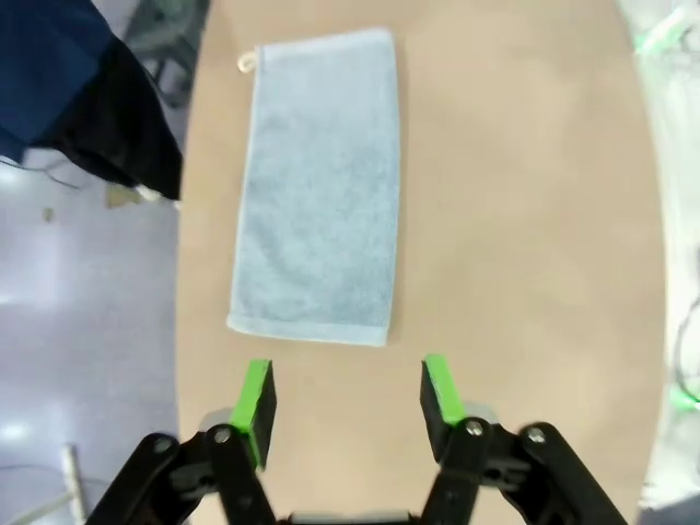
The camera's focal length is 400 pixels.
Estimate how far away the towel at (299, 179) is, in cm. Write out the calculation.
True span: about 17.4 cm
Edges: (245, 174), (399, 190)
Apparent span = sqrt((399 - 245)^2 + (190 - 174)^2) = 155 px
Depth = focal length * true span / apparent span = 400 * 17.4 / 155 = 44.9 cm
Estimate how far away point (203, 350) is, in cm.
43.2
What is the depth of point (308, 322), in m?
0.42
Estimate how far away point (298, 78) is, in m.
0.44
